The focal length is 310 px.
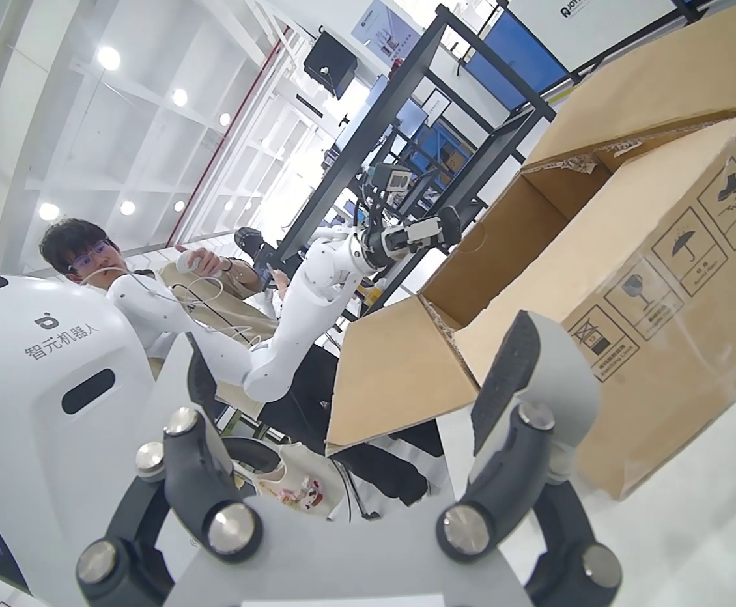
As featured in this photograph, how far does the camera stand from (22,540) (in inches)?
9.86

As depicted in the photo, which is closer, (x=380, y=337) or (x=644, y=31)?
(x=380, y=337)

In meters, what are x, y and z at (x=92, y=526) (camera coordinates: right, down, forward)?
(-0.275, 0.223, 0.290)

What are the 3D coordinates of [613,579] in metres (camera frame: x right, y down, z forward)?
(0.052, 0.058, 0.062)

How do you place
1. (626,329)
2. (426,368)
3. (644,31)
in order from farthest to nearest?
1. (644,31)
2. (426,368)
3. (626,329)

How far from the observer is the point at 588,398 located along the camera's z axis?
0.078 meters

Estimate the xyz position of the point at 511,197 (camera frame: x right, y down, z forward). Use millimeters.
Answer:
(202, -147, 450)

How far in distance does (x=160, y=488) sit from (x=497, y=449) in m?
0.080

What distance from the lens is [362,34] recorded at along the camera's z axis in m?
3.463

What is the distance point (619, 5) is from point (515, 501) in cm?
349.7

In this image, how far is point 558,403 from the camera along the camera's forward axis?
0.078 meters

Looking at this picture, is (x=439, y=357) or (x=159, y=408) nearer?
(x=159, y=408)

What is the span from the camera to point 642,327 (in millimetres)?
200

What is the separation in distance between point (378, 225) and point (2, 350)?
1.446ft

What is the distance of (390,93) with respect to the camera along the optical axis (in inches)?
33.34

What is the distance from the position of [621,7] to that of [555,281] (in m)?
3.307

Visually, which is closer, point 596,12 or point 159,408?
point 159,408

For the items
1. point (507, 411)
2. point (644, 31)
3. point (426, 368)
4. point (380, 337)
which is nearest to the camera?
point (507, 411)

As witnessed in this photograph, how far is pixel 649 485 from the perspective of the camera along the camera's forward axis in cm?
23.7

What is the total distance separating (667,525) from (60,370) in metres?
0.529

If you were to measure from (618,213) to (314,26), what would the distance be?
4.534 m

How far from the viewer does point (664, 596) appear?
185mm

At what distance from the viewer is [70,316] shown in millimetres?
327
